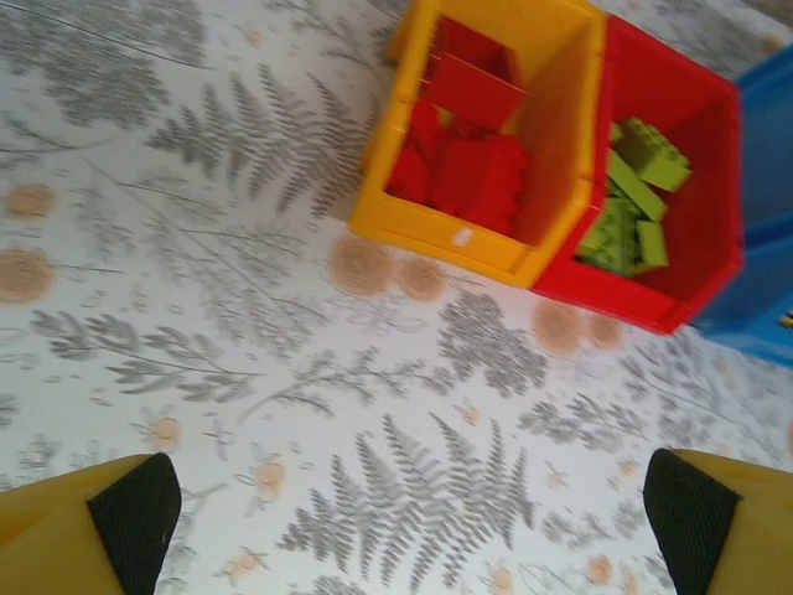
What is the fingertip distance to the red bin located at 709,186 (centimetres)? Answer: 33.8 centimetres.
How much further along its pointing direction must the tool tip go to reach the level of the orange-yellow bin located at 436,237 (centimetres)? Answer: About 19.6 centimetres, forward only.
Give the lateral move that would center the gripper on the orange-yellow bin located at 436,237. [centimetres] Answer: I'd say 1.8 centimetres to the right.
